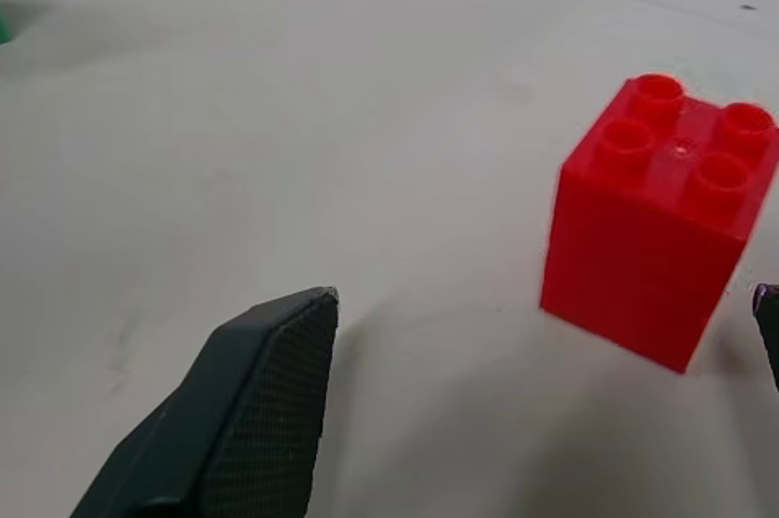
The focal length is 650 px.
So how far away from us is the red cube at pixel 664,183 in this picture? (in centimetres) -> 10
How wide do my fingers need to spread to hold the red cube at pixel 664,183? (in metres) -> 0.03
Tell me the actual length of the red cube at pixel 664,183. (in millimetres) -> 47
